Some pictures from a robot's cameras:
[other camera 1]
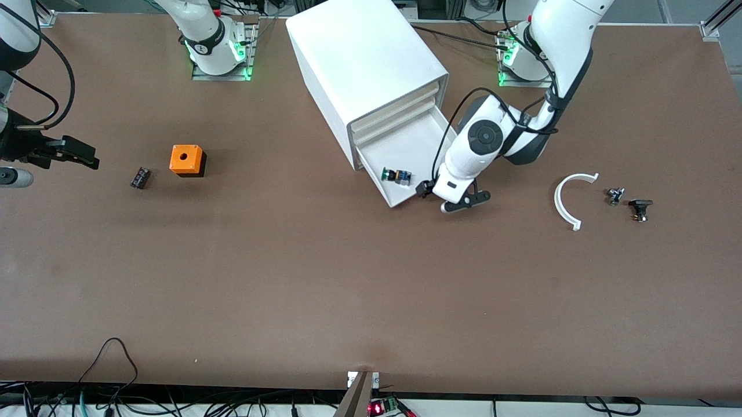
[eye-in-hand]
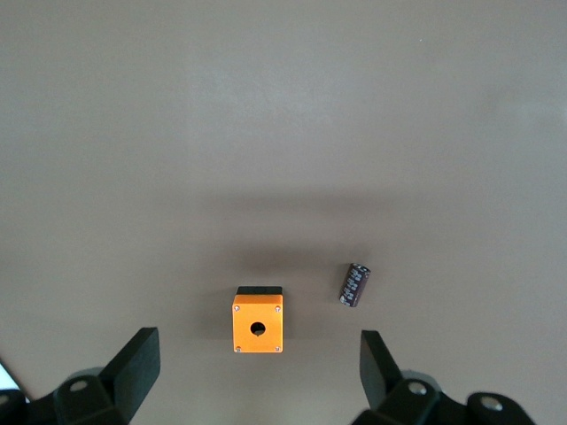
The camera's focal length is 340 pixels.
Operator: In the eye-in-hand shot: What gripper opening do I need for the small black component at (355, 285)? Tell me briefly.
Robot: Best guess: 32 mm.
